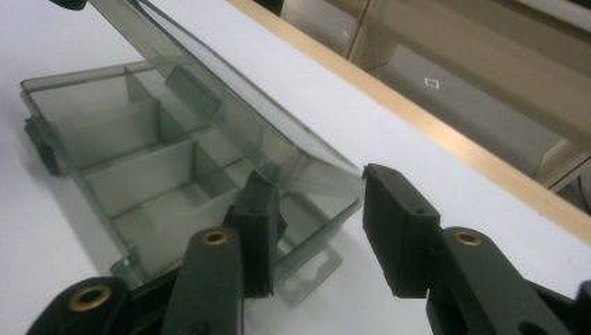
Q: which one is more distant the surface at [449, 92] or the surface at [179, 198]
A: Between the surface at [179, 198] and the surface at [449, 92], the one that lies farther from the camera is the surface at [449, 92].
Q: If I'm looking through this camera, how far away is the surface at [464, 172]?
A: The camera is separated from the surface at [464, 172] by 0.319 m.
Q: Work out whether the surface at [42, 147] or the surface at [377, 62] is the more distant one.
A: When the surface at [42, 147] and the surface at [377, 62] are compared by camera distance, the farther is the surface at [377, 62].
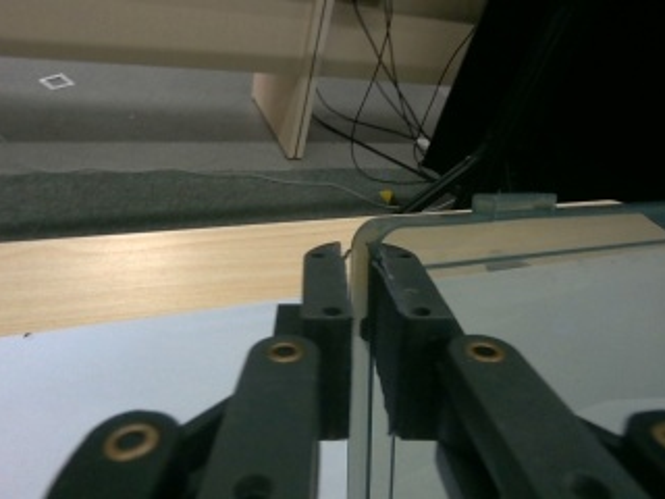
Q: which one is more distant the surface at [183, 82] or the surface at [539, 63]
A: Between the surface at [539, 63] and the surface at [183, 82], the one that lies farther from the camera is the surface at [183, 82].
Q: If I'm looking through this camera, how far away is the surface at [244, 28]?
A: The camera is separated from the surface at [244, 28] by 1.366 m.
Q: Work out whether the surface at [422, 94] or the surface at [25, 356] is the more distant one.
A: When the surface at [422, 94] and the surface at [25, 356] are compared by camera distance, the farther is the surface at [422, 94].
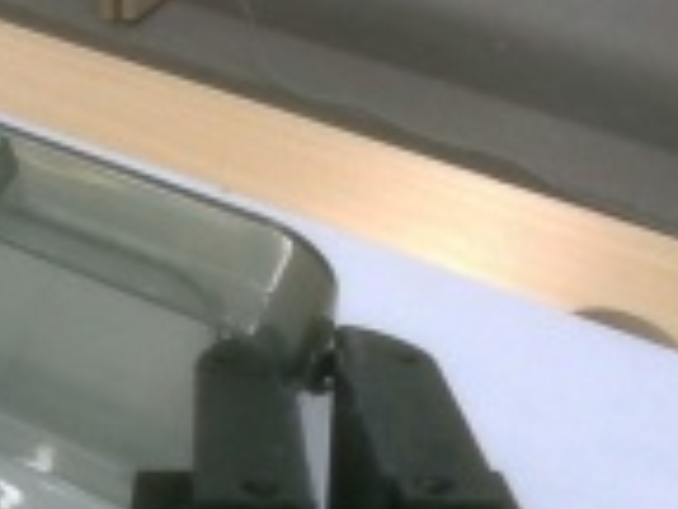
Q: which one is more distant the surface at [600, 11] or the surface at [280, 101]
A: Between the surface at [280, 101] and the surface at [600, 11], the one that lies farther from the camera is the surface at [600, 11].
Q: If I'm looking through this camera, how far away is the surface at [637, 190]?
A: The camera is separated from the surface at [637, 190] by 1.702 m.
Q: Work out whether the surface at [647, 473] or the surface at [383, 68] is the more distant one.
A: When the surface at [647, 473] and the surface at [383, 68] are compared by camera distance, the farther is the surface at [383, 68].
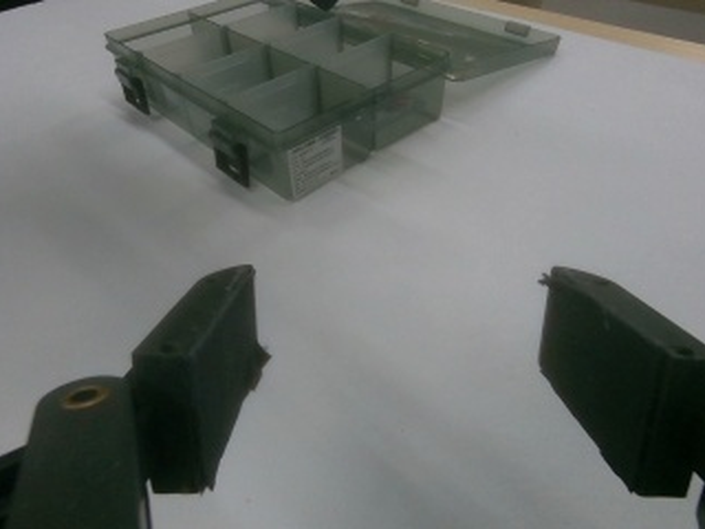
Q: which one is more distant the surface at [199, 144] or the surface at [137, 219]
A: Between the surface at [137, 219] and the surface at [199, 144], the one that lies farther from the camera is the surface at [199, 144].
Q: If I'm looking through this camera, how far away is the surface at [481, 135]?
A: The camera is separated from the surface at [481, 135] by 0.296 m.
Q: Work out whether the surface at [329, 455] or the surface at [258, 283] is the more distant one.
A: When the surface at [329, 455] and the surface at [258, 283] are compared by camera distance, the farther is the surface at [258, 283].
